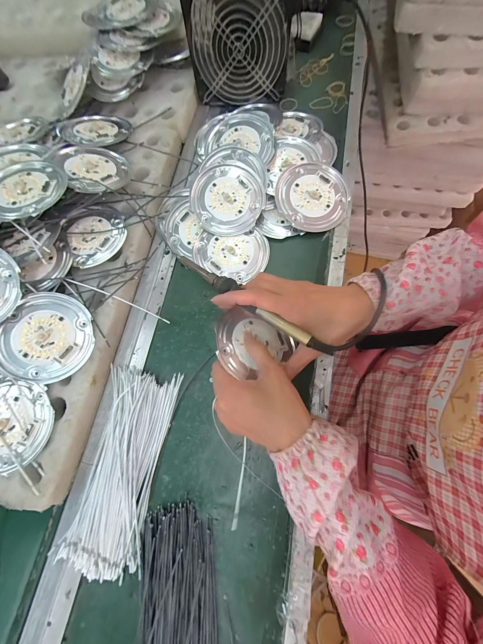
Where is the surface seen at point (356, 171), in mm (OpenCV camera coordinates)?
(362, -477, 752)

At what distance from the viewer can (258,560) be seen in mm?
245

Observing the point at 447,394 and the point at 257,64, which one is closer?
the point at 447,394

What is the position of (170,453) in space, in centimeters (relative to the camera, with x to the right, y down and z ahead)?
(-8.4, 15.5, 28.1)

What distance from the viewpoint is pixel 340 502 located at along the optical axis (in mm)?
193

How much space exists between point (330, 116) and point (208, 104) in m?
0.218

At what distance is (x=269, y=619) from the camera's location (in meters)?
0.229

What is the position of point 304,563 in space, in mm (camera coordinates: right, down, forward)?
(63, 241, 238)

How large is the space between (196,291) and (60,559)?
1.087ft

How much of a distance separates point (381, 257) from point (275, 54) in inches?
40.75

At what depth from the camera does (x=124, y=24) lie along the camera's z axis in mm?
378

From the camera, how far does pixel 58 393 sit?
286 millimetres

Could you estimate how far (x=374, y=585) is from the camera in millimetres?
179

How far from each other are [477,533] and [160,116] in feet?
2.094

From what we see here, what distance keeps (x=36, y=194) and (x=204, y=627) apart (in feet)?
1.666

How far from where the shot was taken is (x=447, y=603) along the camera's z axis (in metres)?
0.193

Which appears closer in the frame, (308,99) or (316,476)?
(316,476)

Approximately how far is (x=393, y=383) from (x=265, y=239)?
27.6 centimetres

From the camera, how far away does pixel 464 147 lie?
593mm

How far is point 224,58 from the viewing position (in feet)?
1.209

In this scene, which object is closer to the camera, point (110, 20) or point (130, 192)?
point (130, 192)

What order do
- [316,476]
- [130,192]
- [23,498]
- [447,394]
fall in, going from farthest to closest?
[130,192] > [23,498] > [447,394] > [316,476]

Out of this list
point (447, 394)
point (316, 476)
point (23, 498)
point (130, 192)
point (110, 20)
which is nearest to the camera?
point (316, 476)
